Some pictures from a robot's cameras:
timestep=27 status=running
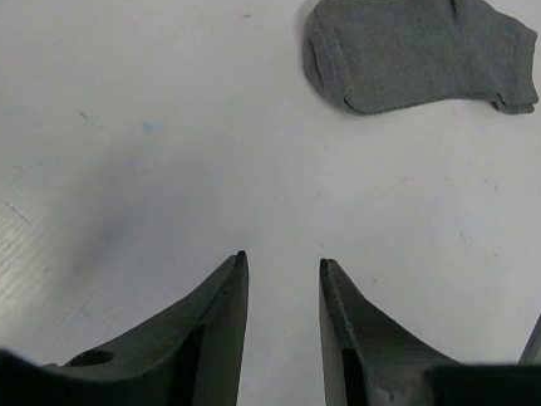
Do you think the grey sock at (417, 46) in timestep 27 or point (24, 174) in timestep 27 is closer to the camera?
point (24, 174) in timestep 27
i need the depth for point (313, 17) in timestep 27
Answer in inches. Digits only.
13.4
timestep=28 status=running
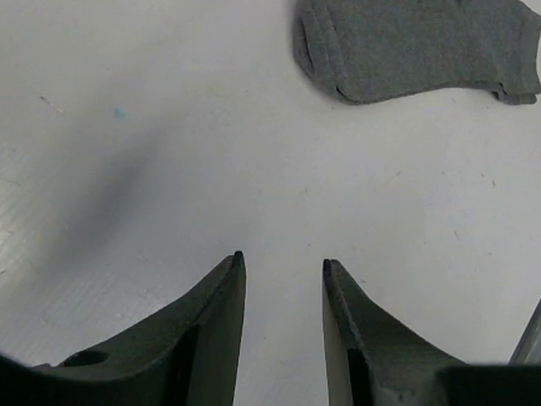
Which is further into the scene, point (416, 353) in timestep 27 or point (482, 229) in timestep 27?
point (482, 229) in timestep 27
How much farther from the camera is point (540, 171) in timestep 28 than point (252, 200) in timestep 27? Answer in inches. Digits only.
3.6
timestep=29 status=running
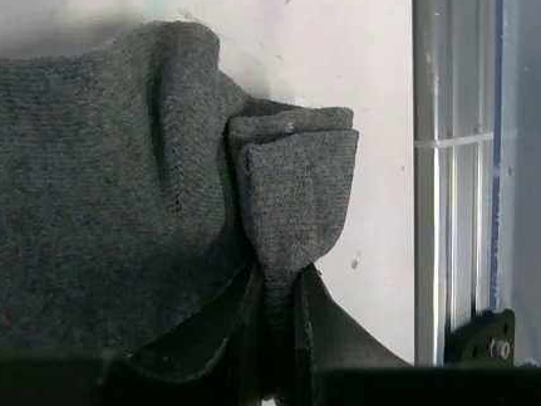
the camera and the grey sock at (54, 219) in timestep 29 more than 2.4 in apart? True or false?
true
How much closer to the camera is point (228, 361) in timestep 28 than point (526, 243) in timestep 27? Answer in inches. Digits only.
12.1
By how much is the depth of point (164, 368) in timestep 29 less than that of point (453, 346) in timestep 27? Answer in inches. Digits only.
12.3
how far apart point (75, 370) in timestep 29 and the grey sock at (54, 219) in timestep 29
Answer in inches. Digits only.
3.4
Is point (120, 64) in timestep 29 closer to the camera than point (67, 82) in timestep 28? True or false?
true
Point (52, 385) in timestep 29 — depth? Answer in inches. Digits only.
1.3
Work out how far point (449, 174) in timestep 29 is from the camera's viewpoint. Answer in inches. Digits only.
9.7
